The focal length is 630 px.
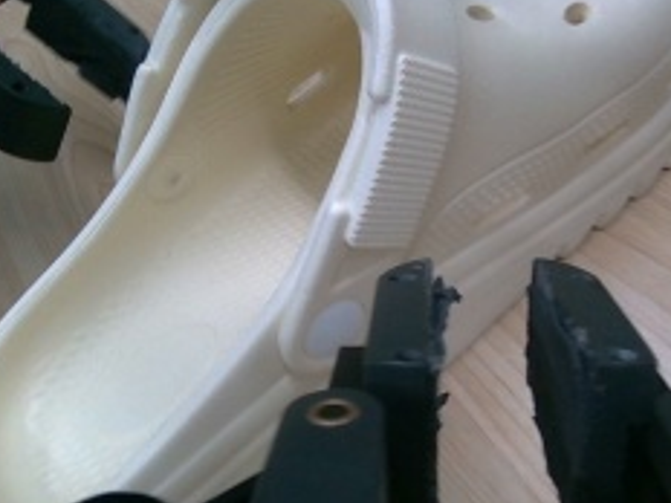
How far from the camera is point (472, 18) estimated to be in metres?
0.139

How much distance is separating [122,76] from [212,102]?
0.168ft

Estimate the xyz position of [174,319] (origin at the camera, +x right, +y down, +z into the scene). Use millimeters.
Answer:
(-43, 19, 180)

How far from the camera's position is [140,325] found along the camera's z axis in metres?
0.180

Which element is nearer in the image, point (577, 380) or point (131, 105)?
point (577, 380)

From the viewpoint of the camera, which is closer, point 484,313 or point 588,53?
point 588,53

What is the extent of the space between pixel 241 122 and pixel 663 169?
5.14 inches

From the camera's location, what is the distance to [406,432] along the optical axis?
0.242 feet

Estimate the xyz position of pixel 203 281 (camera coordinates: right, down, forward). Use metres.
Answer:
(-0.036, 0.009, 0.184)

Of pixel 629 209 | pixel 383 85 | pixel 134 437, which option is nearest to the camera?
pixel 383 85

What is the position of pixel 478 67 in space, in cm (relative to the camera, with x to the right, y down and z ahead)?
(3.0, -3.9, 13.1)

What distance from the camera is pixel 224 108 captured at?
17.6 centimetres

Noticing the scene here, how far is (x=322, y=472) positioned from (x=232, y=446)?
8.1cm

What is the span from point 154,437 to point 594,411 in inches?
3.89

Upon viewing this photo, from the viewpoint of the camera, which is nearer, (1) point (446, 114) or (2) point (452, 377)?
(1) point (446, 114)

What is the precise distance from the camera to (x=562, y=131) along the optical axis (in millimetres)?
152

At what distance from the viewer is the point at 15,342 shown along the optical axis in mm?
173

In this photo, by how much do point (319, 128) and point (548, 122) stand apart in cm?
7.2

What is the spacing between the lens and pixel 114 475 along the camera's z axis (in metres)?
0.156

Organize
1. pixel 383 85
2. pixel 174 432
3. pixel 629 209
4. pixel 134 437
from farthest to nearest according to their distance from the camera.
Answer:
1. pixel 629 209
2. pixel 134 437
3. pixel 174 432
4. pixel 383 85

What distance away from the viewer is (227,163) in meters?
0.186

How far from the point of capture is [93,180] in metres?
0.293

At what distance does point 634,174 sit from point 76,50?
176 mm
